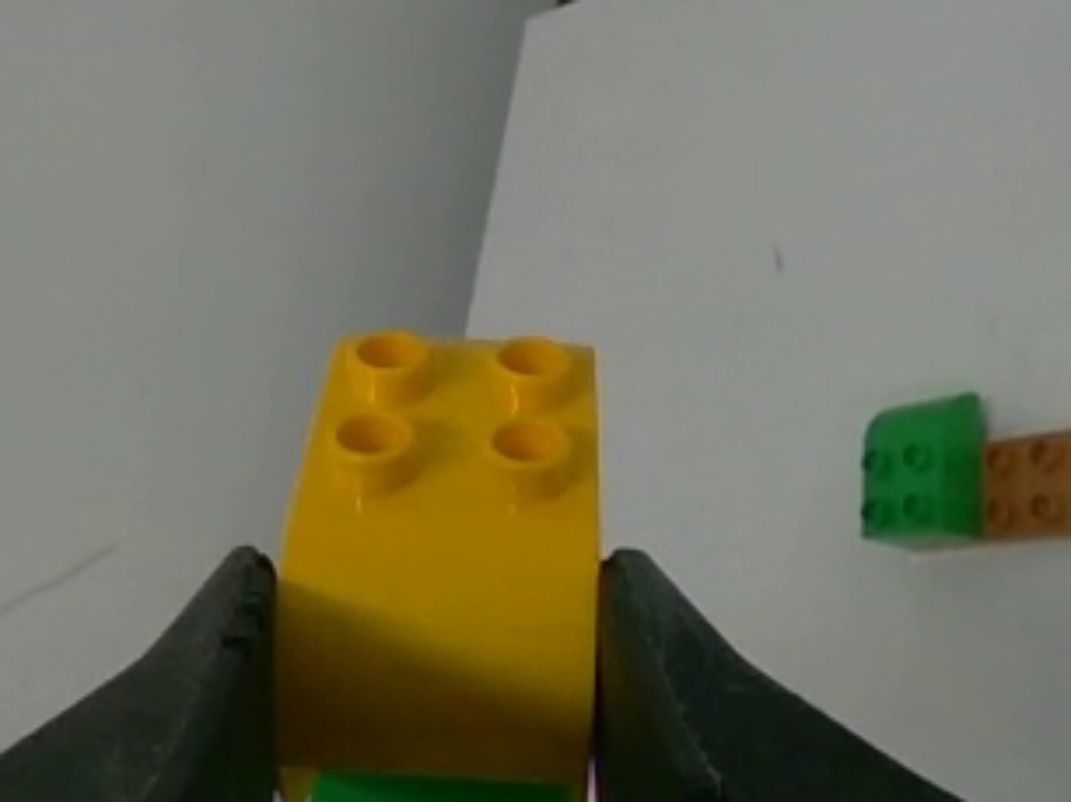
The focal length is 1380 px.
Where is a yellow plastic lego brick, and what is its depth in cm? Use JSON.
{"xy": [435, 565], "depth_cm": 13.7}
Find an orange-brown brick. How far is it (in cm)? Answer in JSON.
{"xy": [1044, 471], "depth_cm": 41.1}
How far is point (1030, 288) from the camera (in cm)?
44.0
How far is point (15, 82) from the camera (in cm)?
68.7
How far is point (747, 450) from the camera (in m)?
0.53
